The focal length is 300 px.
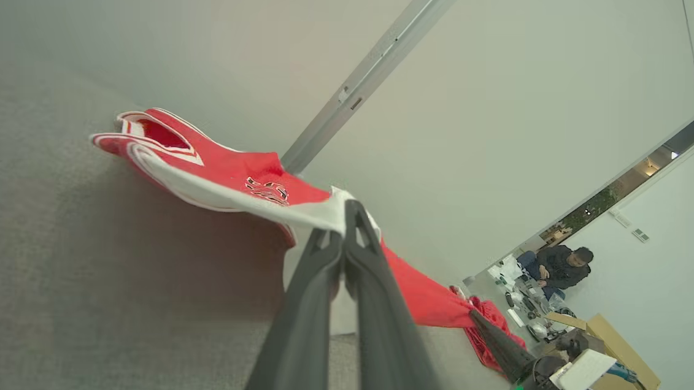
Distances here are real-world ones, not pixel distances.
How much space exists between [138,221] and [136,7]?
47.9cm

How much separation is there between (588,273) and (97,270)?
370.6cm

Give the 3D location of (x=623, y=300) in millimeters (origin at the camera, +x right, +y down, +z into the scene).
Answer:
(2380, 913, 2613)

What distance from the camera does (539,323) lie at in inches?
98.02

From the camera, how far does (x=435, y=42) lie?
0.688 meters

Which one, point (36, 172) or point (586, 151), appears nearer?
point (36, 172)

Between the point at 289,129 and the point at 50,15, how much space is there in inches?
18.92

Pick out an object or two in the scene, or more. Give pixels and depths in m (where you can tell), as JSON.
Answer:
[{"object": "metal rail", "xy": [366, 75], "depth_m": 0.694}, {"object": "person", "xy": [561, 268], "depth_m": 3.050}, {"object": "cardboard box", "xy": [612, 344]}]

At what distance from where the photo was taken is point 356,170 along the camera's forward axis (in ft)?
2.852

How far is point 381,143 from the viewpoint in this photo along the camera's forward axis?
829 mm

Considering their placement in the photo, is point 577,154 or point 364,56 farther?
point 577,154

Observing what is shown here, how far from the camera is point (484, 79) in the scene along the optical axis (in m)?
0.780

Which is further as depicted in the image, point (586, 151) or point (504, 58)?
point (586, 151)

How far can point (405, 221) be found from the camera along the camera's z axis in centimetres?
106.7

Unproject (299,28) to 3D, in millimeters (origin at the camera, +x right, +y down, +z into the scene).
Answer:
(-95, -334, 589)

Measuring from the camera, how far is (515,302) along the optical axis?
263.4cm

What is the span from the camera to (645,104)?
98.2cm

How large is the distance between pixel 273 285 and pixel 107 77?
0.565 metres
